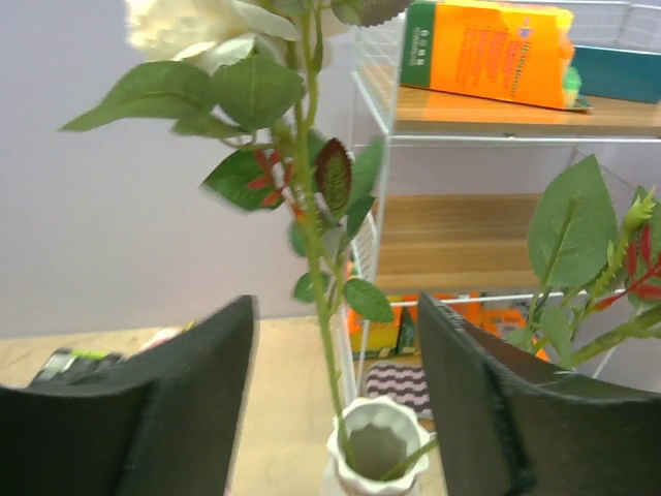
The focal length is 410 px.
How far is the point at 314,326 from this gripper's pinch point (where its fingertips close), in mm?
551

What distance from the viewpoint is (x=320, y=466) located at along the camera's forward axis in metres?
0.499

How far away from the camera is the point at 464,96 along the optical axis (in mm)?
348

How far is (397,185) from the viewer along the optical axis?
0.563 meters

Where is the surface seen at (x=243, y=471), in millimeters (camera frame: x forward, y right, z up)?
(491, -117, -264)

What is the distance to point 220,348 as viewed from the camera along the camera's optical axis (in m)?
0.107

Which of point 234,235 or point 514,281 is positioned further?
point 234,235

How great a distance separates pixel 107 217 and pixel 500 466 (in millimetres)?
598

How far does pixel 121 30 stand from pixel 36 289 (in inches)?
15.83

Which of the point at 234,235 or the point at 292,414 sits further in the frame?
the point at 234,235

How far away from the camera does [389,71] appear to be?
356 mm

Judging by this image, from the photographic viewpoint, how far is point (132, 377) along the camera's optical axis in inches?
2.88

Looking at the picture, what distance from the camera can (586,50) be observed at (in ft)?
1.169

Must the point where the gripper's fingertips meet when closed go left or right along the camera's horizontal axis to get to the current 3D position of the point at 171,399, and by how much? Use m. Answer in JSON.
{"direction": "left", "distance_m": 0.030}

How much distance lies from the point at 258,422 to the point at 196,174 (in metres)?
0.341

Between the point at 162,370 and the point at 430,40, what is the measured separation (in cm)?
34.6

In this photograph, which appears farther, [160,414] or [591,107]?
[591,107]

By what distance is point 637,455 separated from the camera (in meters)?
0.045

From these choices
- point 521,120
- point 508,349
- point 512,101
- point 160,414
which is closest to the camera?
point 160,414

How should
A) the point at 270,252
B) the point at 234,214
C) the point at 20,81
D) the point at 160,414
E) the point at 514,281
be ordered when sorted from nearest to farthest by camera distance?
the point at 160,414
the point at 514,281
the point at 20,81
the point at 234,214
the point at 270,252

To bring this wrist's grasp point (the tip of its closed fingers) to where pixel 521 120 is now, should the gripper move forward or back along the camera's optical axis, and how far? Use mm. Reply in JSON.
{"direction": "forward", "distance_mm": 158}

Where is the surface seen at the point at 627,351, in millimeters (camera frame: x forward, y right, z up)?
(543, 390, -132)

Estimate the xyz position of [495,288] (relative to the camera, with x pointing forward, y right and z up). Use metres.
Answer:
(0.406, 0.157, -0.034)

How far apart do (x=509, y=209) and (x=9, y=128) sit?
0.621m

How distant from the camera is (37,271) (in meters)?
0.583

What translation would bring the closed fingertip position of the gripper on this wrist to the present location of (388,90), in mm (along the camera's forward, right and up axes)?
(188, 43, 155)

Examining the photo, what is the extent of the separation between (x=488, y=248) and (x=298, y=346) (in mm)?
339
